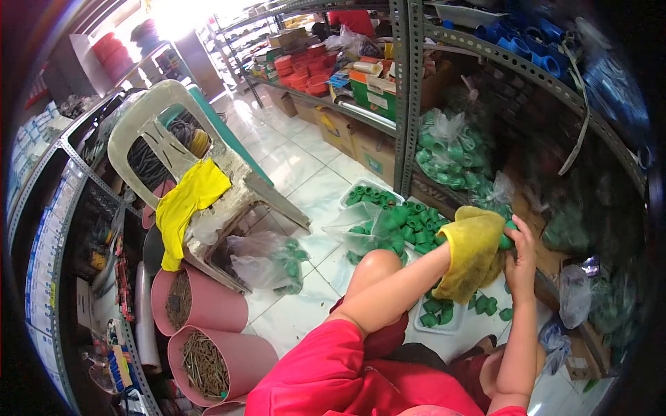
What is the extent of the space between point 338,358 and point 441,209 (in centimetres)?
77.4

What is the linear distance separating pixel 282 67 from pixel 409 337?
1.377 m

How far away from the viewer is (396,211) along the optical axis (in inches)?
32.74

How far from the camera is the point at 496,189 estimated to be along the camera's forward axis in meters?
0.541

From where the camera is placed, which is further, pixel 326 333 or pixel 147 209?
pixel 147 209

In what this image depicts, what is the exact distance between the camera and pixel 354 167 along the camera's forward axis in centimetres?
114.7

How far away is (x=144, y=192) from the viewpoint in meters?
0.566

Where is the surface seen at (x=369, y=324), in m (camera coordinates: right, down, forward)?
(0.056, 0.187, 0.324)

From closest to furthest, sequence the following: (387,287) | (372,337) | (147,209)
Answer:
1. (387,287)
2. (372,337)
3. (147,209)

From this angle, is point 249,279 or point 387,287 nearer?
point 387,287

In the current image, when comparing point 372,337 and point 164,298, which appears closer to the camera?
point 372,337

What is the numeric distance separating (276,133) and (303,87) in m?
0.758

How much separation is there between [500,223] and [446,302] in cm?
55.4

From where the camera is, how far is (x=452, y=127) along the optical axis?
51.1cm

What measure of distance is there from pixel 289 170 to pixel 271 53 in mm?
786

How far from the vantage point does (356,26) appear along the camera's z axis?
5.275ft

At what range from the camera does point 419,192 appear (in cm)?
84.6

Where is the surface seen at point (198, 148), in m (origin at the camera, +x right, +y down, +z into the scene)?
(-1.005, -0.475, 1.269)

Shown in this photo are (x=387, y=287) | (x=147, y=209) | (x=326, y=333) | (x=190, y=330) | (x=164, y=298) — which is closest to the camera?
(x=326, y=333)

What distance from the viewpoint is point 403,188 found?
35.56 inches

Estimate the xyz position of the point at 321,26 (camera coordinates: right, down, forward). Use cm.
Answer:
(-17.4, -218.9, 178.2)

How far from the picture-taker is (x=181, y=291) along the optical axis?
663 millimetres

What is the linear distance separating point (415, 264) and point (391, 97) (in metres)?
0.573
